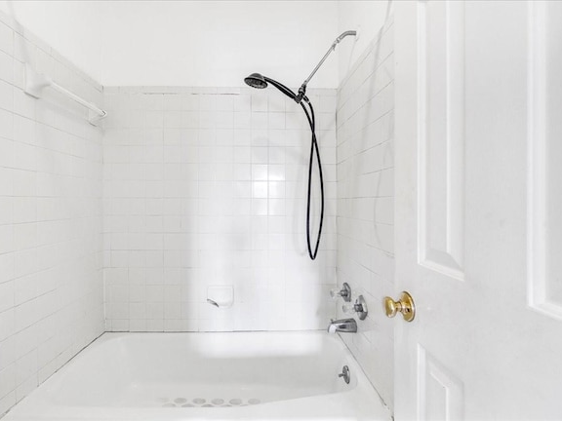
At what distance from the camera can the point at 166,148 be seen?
188 centimetres

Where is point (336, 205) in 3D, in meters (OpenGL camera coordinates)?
(0.30, 0.03, -1.94)

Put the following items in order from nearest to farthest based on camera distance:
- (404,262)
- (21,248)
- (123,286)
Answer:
(404,262)
(21,248)
(123,286)

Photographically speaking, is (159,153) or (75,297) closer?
(75,297)

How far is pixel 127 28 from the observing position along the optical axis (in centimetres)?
187

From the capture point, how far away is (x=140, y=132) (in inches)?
73.8

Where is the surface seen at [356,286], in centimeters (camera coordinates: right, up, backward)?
(33, -34, -155)

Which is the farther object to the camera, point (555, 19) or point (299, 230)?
point (299, 230)

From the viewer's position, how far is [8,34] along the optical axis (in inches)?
44.5

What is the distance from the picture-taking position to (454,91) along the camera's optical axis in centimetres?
60

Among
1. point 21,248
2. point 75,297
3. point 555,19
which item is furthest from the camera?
point 75,297

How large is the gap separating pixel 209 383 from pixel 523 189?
5.93ft

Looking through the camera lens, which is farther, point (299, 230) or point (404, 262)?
point (299, 230)

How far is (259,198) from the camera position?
6.28ft

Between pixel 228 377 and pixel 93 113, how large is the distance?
1536 mm

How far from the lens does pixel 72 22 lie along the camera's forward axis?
1569 mm

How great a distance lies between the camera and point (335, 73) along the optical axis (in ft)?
6.34

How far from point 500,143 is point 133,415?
4.10 ft

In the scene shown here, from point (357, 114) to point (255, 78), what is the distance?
48 centimetres

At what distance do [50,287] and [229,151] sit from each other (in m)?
1.05

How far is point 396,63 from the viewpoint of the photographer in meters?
0.80

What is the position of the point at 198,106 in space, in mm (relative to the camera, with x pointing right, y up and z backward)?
(-452, 568, -1882)

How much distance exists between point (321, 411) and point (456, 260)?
2.68 ft
